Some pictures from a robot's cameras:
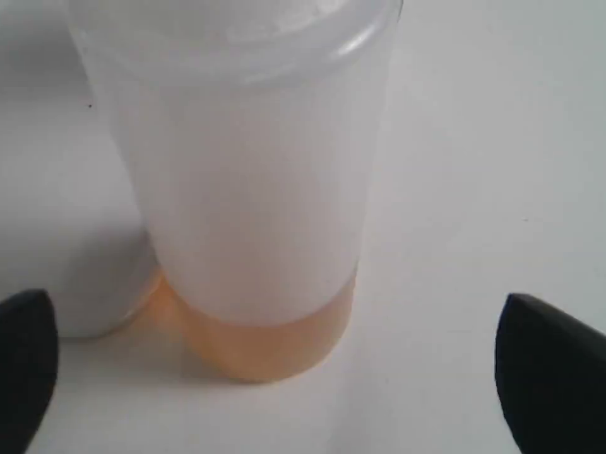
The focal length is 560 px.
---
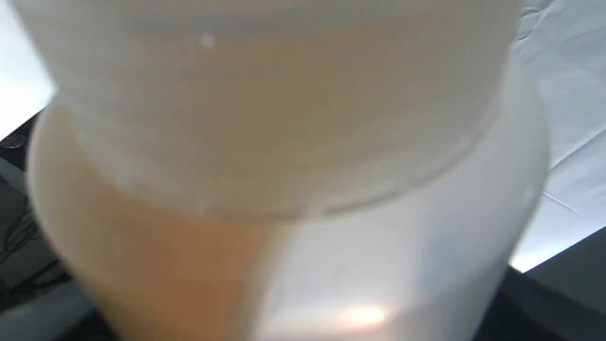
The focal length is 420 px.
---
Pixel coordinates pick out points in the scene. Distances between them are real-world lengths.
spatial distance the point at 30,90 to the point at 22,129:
40 mm.
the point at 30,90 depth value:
359 mm.
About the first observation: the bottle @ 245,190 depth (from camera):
120 mm.
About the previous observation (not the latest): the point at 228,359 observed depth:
200 mm.
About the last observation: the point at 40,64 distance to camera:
351 mm.
